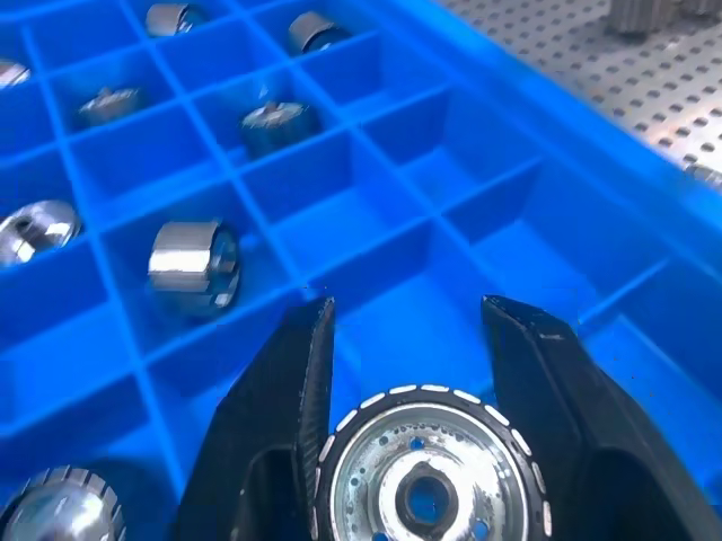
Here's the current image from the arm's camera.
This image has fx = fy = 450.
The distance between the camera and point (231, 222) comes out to 173 mm.
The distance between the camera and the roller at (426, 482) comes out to 73 mm.
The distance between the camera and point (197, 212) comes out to 166 mm.
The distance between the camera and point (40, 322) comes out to 162 mm.
